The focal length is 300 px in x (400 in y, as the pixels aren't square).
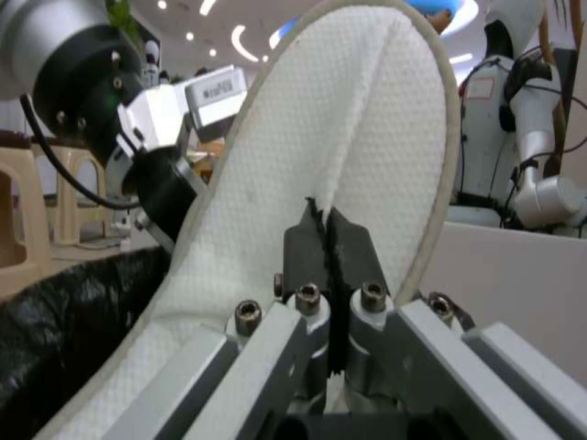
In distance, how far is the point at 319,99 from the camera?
161mm

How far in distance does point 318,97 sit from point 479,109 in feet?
3.634

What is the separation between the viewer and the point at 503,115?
1001 millimetres

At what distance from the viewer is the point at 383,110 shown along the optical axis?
0.491 ft

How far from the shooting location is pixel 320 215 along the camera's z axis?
0.134m

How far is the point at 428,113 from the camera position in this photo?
149 millimetres

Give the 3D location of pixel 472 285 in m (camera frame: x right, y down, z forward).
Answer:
(0.315, 0.087, 0.526)

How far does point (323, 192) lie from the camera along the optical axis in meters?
0.139

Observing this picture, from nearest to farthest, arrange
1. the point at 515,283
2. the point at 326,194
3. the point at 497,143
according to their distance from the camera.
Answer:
the point at 326,194
the point at 515,283
the point at 497,143

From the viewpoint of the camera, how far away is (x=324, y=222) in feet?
0.434

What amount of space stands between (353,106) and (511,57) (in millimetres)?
1293

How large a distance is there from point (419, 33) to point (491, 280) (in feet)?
1.616

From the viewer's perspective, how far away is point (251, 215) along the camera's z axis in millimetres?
162

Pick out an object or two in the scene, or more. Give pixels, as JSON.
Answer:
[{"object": "black bag", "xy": [73, 294]}]

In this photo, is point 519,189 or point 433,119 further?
point 519,189

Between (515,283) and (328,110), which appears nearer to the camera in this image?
(328,110)

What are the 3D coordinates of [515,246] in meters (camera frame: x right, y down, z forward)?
(0.384, 0.035, 0.516)

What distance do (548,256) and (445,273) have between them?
0.176 meters
